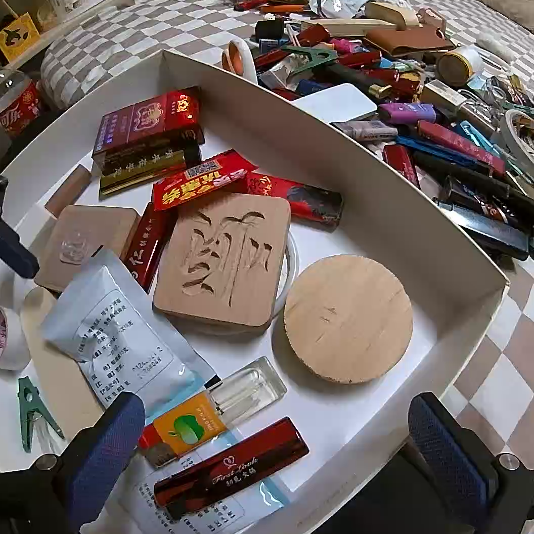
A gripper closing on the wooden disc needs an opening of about 7 centimeters.
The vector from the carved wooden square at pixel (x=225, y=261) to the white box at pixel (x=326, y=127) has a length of 10 centimeters.
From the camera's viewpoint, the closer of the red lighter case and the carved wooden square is the red lighter case.
